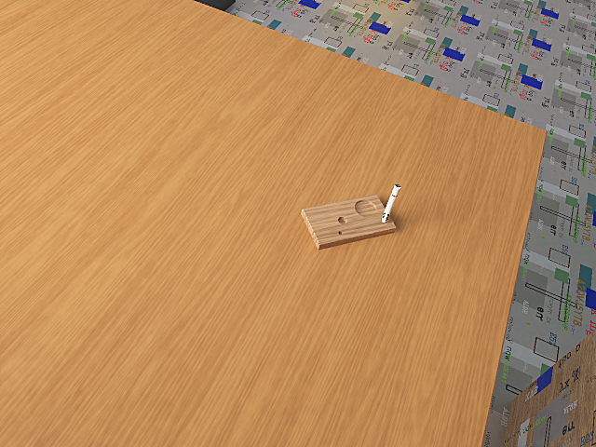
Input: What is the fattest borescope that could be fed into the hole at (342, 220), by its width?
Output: 0.011 metres
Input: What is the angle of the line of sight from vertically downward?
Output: 40°
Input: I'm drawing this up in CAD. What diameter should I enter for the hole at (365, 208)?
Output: 0.029 metres
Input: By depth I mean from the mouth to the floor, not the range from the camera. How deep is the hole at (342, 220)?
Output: 0.005 metres
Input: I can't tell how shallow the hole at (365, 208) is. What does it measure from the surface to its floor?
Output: 0.004 metres
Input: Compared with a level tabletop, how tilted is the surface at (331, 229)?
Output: 0°
